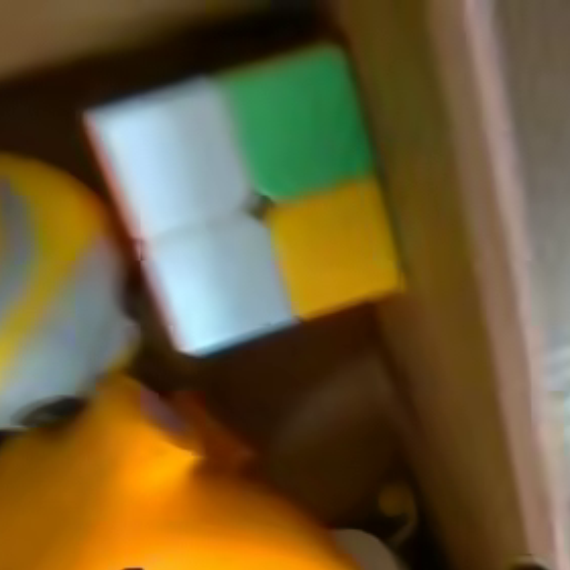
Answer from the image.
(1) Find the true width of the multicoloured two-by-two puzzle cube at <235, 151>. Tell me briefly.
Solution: Around 5.0 cm, I'd say.
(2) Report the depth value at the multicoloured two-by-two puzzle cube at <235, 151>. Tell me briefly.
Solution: About 12.6 cm.
